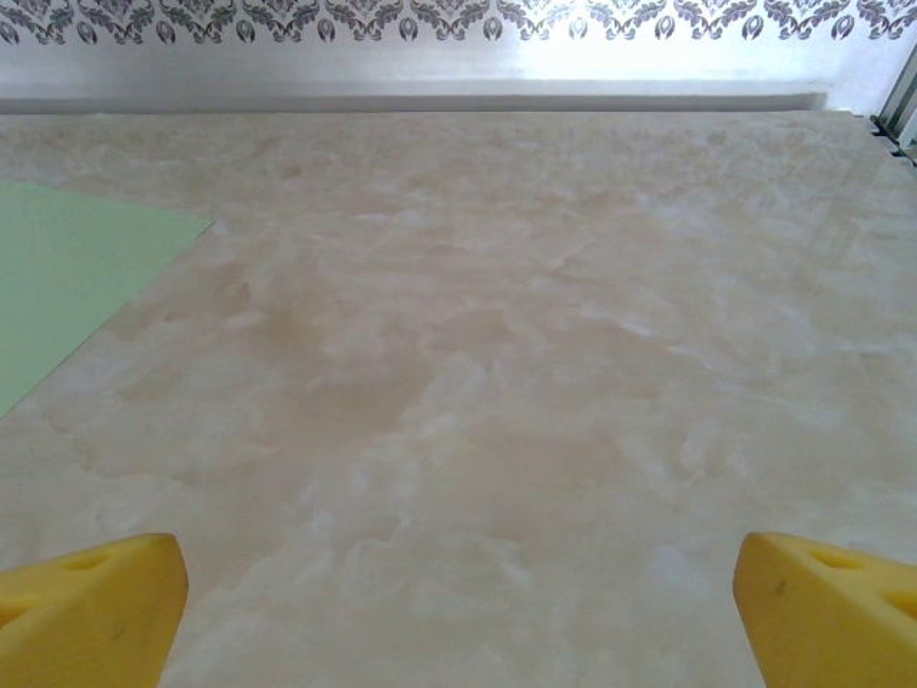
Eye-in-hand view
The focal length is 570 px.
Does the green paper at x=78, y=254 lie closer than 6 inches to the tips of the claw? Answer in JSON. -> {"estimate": false}
